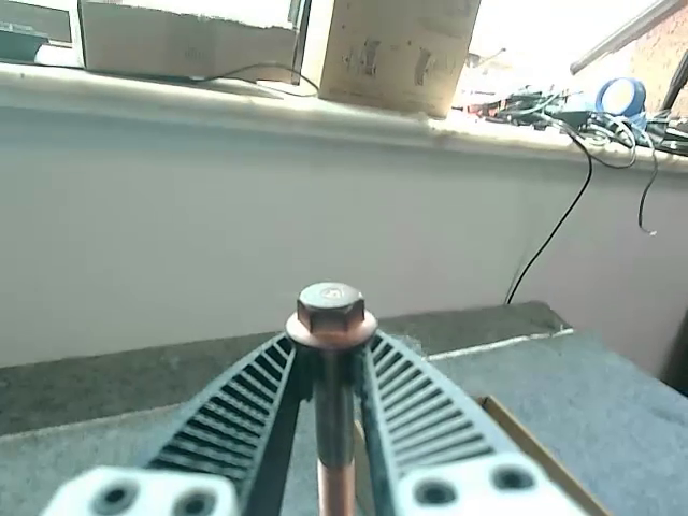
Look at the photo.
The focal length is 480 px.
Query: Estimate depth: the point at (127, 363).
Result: About 502 millimeters.
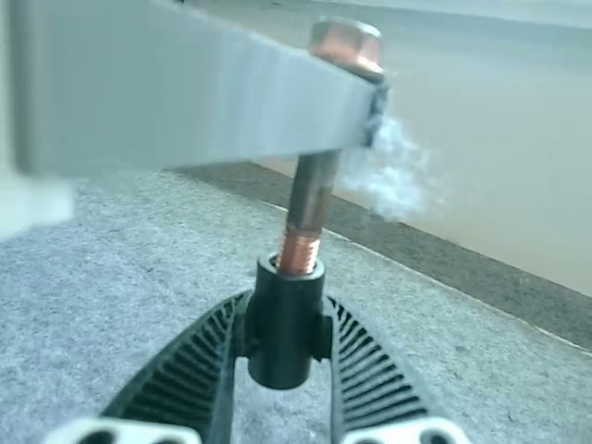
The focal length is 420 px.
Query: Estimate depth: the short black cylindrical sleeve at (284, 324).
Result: About 117 millimeters.
